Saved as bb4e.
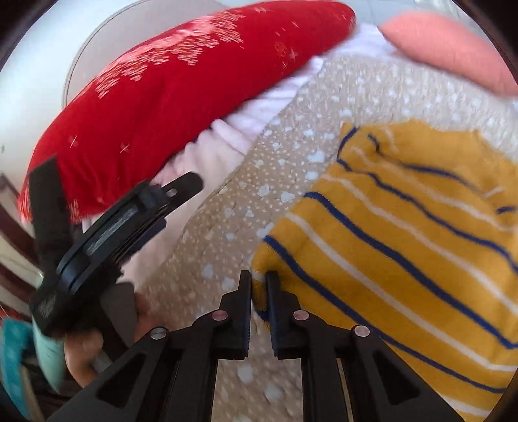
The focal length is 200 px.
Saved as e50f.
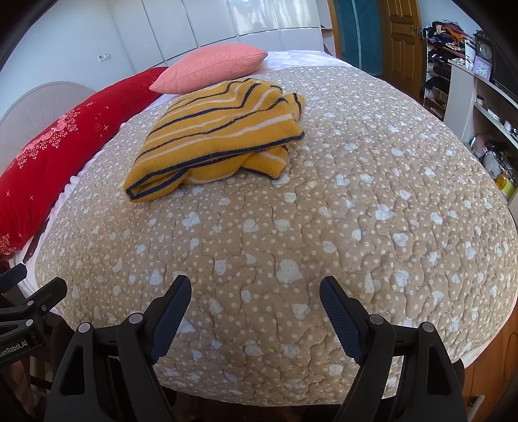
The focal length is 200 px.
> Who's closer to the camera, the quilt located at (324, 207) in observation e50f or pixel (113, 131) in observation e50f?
The quilt located at (324, 207) in observation e50f.
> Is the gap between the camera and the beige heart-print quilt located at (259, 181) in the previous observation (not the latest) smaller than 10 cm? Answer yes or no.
No.
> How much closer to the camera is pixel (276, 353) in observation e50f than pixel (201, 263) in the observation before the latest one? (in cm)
8.2 cm.
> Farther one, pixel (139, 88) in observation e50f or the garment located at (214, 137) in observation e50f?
Pixel (139, 88) in observation e50f.
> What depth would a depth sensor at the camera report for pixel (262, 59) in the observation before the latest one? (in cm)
27.6 cm.
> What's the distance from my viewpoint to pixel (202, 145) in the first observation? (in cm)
31.9 cm.
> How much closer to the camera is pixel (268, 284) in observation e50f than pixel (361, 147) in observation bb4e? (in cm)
2.8 cm.
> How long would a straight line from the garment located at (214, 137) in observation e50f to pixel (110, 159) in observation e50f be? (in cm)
40.3 cm.
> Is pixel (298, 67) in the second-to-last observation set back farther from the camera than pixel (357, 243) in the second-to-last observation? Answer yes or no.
Yes.
